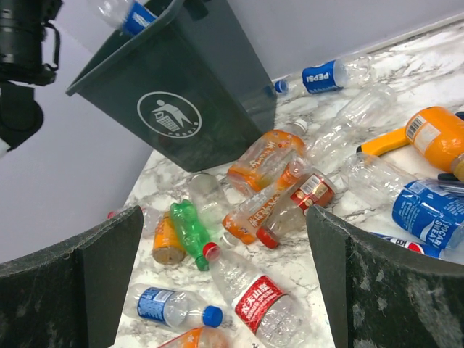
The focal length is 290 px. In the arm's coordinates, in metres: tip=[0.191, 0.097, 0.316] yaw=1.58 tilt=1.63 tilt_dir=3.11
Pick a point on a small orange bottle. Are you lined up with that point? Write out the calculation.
Small orange bottle: pixel (433, 130)
Spot straight below the gripper: (377, 341)
Error right in the picture ~ 0.162 m
Error up in the picture ~ 0.207 m
Picture right, in the arm's axes = (cos(yaw), sin(yaw)) = (cos(1.58), sin(1.58)) = (-0.009, 1.000)
Picture up, in the arm's axes = (-sin(yaw), cos(yaw)) = (-1.000, -0.009)
Move = error right * picture right + error up * picture up = 0.162 * (-0.009, 1.000) + 0.207 * (-1.000, -0.009) = (-0.208, 0.160) m
New position = tip + move = (0.191, 0.097) + (-0.208, 0.160) = (-0.017, 0.257) m
Distance to move = sqrt((-0.208)**2 + 0.160**2) = 0.262 m
Lined up (within 0.02 m)? 0.262 >= 0.02, so no
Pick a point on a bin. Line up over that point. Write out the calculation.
Bin: pixel (187, 85)
Spot straight below the gripper: (377, 341)
Error right in the picture ~ -0.136 m
Error up in the picture ~ 0.378 m
Picture right, in the arm's axes = (cos(yaw), sin(yaw)) = (cos(1.58), sin(1.58)) = (-0.009, 1.000)
Picture up, in the arm's axes = (-sin(yaw), cos(yaw)) = (-1.000, -0.009)
Move = error right * picture right + error up * picture up = -0.136 * (-0.009, 1.000) + 0.378 * (-1.000, -0.009) = (-0.377, -0.139) m
New position = tip + move = (0.191, 0.097) + (-0.377, -0.139) = (-0.186, -0.042) m
Distance to move = sqrt((-0.377)**2 + (-0.139)**2) = 0.402 m
Lined up already (within 0.02 m)? 0.402 >= 0.02, so no
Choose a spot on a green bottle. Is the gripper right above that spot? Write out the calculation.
Green bottle: pixel (192, 233)
Spot straight below the gripper: (377, 341)
Error right in the picture ~ -0.264 m
Error up in the picture ~ 0.217 m
Picture right, in the arm's axes = (cos(yaw), sin(yaw)) = (cos(1.58), sin(1.58)) = (-0.009, 1.000)
Picture up, in the arm's axes = (-sin(yaw), cos(yaw)) = (-1.000, -0.009)
Move = error right * picture right + error up * picture up = -0.264 * (-0.009, 1.000) + 0.217 * (-1.000, -0.009) = (-0.215, -0.266) m
New position = tip + move = (0.191, 0.097) + (-0.215, -0.266) = (-0.024, -0.169) m
Distance to move = sqrt((-0.215)**2 + (-0.266)**2) = 0.342 m
Lined up (within 0.02 m)? 0.342 >= 0.02, so no
